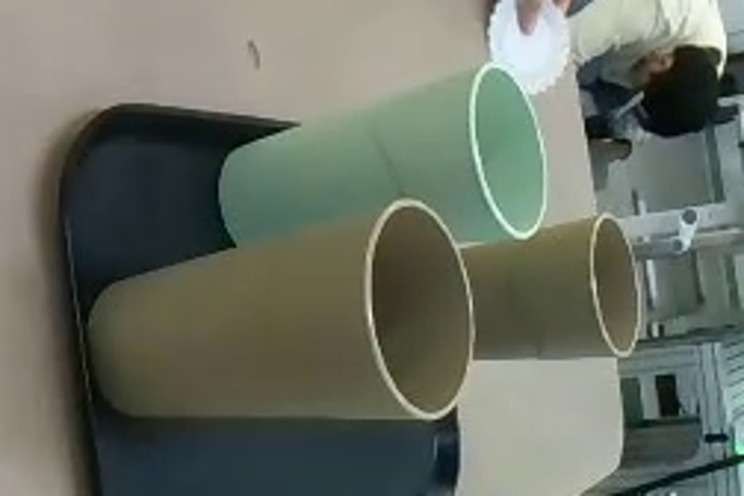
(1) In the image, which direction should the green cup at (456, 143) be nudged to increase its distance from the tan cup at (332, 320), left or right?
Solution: right
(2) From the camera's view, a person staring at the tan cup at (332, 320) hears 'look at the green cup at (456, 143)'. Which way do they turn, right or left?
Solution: right
